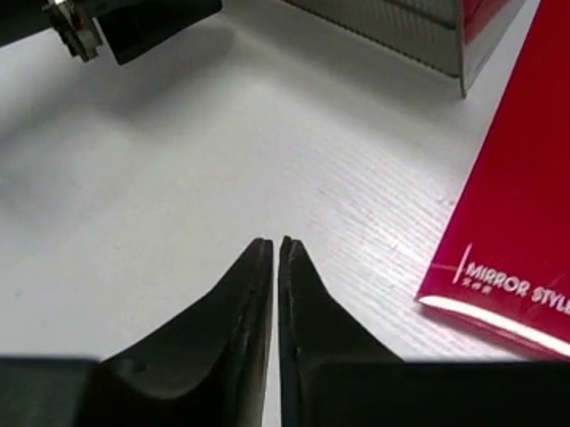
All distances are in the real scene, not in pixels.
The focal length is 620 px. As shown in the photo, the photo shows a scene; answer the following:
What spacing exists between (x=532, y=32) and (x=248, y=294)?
322 mm

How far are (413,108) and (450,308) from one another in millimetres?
126

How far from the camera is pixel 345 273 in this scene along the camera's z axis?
345mm

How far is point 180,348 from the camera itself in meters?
0.085

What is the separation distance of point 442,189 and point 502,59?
91 millimetres

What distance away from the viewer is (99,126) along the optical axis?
434mm

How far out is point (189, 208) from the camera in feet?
1.276

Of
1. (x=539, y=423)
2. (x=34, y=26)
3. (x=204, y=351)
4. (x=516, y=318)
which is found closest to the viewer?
(x=539, y=423)

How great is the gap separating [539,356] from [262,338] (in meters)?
0.246

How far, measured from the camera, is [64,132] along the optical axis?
441 millimetres

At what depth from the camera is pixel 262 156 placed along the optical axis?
1.271 feet

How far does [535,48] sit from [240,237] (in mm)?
208

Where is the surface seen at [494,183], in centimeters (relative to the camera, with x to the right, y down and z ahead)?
(11.3, -1.6, 33.1)

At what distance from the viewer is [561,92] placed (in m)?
0.342

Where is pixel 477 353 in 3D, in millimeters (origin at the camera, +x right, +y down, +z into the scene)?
(96, 70, 310)

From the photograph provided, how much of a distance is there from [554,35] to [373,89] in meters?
0.111

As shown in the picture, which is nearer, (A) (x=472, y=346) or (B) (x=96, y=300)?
(A) (x=472, y=346)

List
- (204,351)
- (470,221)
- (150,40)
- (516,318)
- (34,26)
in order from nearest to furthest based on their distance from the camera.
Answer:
1. (204,351)
2. (516,318)
3. (470,221)
4. (34,26)
5. (150,40)

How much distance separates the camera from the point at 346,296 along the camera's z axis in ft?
1.117

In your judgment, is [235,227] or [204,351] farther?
[235,227]

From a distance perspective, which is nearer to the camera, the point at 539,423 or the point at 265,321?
the point at 539,423

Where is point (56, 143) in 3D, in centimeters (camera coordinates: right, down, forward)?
(-16.0, -4.9, 43.9)

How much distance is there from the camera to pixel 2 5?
1.139ft
